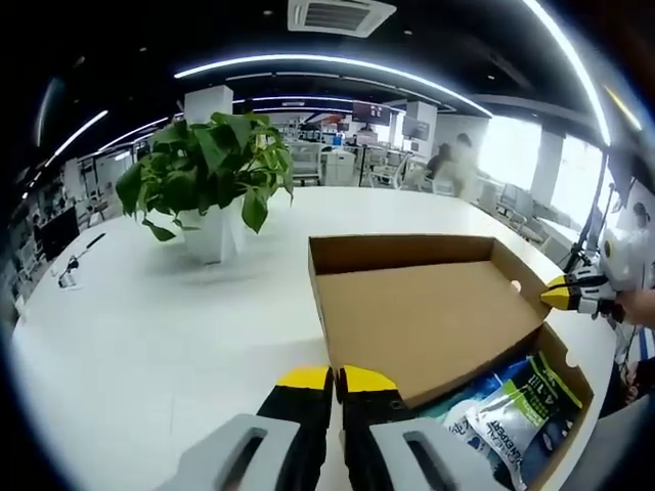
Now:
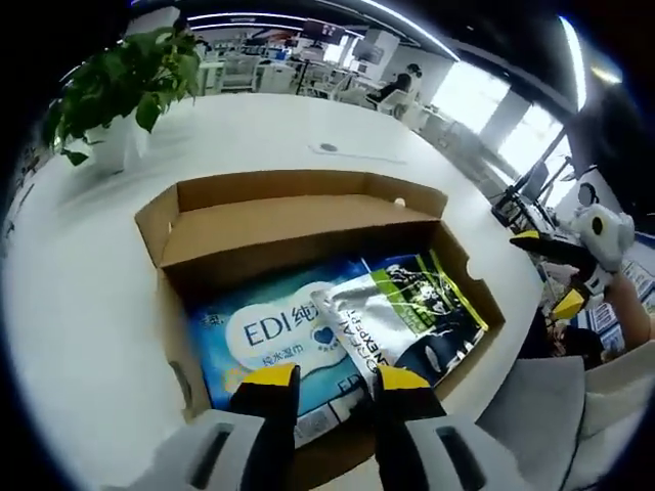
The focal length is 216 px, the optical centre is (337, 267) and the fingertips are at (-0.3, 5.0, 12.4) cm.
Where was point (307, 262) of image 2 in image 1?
[460, 386]
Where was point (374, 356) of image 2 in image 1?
[511, 451]
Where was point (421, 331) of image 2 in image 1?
[539, 424]
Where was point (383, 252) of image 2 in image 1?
[507, 361]
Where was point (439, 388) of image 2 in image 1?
[551, 462]
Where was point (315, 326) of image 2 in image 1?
[466, 438]
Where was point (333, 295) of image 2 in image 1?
[479, 411]
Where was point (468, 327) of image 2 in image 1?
[568, 409]
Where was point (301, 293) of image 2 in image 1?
[454, 411]
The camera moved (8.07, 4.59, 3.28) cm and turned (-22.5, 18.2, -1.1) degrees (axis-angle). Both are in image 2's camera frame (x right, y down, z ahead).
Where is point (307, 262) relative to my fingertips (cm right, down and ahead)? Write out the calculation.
Same point in image 1: (460, 386)
Lens distortion: too large to triangulate
Estimated depth: about 18.8 cm
Right of the camera = (x - centre x) * depth / focal length = (307 - 337) * 18.8 / 216 = -2.6 cm
Down from the camera = (y - centre y) * depth / focal length = (262 - 267) * 18.8 / 216 = -0.4 cm
From the fingertips = (right, down, depth) - fingertips = (-2.6, -0.4, 18.8) - (-0.3, 5.0, 12.4) = (-2.3, -5.4, 6.4) cm
If I closed now, would that point be between the fingertips? no
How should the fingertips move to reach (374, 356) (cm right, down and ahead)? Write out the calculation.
Same point in image 1: (511, 451)
Lens distortion: too large to triangulate
Estimated depth: about 15.1 cm
Right of the camera: about 2.8 cm
Down from the camera: about 6.7 cm
From the fingertips = (right, down, depth) - fingertips = (2.8, 6.7, 15.1) - (-0.3, 5.0, 12.4) = (3.1, 1.7, 2.7) cm
If I closed now, would that point be between the fingertips? no
